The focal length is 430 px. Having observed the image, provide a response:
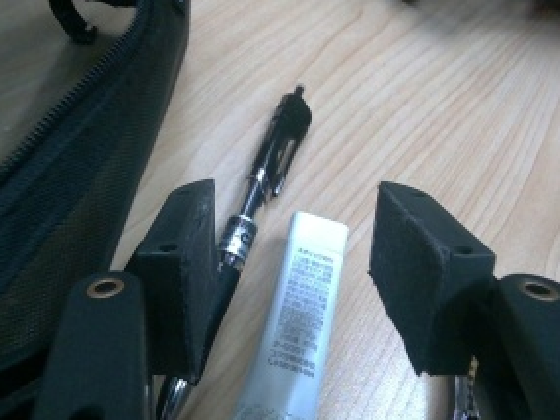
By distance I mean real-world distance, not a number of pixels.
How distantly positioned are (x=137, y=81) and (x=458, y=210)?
0.459ft

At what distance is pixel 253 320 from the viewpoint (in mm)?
146

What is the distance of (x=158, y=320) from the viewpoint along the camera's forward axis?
7.6 cm

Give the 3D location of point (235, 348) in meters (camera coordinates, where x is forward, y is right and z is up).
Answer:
(0.141, -0.015, -0.045)

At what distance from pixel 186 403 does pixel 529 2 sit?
0.978ft

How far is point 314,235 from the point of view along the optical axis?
0.476ft

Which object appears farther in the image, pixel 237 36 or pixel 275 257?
pixel 237 36

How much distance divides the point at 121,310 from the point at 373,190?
0.135 meters

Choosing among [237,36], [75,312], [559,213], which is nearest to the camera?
[75,312]

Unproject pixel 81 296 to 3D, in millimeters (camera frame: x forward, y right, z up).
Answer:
(66, -31, -14)

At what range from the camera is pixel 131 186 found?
3.77 inches

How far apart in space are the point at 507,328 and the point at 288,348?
0.069 m

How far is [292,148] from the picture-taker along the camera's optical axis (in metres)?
0.177

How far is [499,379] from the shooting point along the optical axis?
2.76 inches

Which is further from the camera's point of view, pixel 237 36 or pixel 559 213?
pixel 237 36

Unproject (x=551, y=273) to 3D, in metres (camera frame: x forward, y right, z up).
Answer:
(0.173, 0.106, -0.025)

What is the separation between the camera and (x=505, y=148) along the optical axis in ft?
0.668

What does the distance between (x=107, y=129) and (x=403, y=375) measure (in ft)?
0.392

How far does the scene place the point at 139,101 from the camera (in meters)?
0.098

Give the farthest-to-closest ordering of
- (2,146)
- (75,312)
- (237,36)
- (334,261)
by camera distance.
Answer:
(237,36) > (2,146) > (334,261) > (75,312)

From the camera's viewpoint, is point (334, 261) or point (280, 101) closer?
point (334, 261)

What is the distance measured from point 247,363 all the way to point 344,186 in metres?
0.081

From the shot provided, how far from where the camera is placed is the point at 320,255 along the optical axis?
0.142 meters
